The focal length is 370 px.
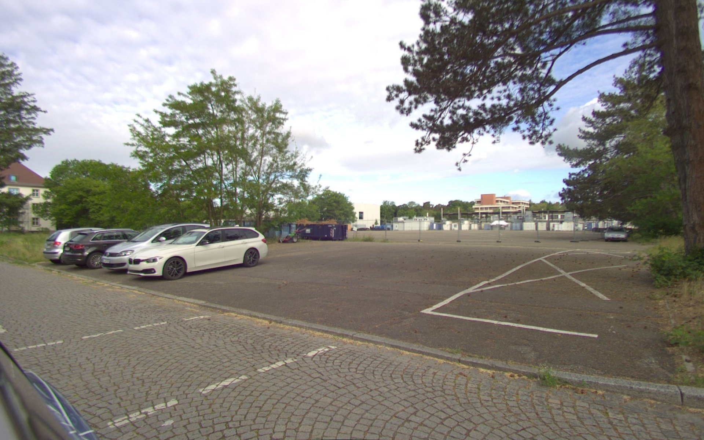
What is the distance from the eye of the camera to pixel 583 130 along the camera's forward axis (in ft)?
140

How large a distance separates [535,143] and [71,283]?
16.9m

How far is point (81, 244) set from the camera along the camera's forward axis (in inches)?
528

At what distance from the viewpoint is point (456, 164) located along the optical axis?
12.1 metres

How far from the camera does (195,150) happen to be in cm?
1953

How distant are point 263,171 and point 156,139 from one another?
839cm

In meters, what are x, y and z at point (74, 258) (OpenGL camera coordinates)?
(-9.93, -1.42, -13.35)

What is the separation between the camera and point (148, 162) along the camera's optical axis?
20203mm

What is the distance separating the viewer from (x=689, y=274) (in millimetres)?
7834

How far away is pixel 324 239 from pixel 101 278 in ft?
77.8

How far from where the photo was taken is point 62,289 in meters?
9.38

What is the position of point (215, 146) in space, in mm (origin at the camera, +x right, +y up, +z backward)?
(-6923, 3702, -19329)

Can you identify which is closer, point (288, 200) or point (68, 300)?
point (68, 300)

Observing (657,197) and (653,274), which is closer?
(653,274)

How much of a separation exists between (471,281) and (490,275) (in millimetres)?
1108

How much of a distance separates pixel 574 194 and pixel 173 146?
40670 mm

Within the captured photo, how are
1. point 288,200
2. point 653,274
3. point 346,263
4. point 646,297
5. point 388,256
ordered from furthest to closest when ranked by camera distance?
point 288,200 → point 388,256 → point 346,263 → point 653,274 → point 646,297

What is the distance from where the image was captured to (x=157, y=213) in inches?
764

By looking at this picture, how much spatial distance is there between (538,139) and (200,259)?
13333 mm

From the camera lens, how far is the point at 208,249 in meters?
11.5

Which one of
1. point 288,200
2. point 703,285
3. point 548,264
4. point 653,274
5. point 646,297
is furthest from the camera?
point 288,200

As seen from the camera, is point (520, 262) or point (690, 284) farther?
point (520, 262)

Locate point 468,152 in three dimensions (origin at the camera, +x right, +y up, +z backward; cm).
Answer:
(391, 206, -1172)
